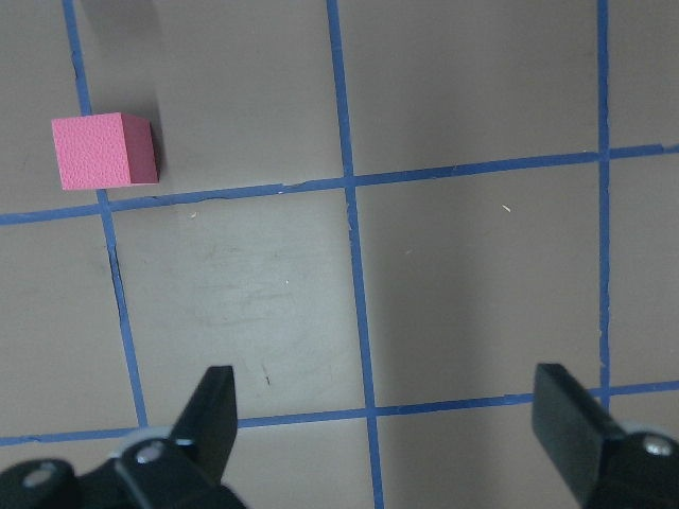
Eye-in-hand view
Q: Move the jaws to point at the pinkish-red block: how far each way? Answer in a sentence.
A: Move 22.0 centimetres to the left and 6.9 centimetres up to align with the pinkish-red block.
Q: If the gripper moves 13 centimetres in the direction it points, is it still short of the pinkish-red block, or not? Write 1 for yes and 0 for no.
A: 1
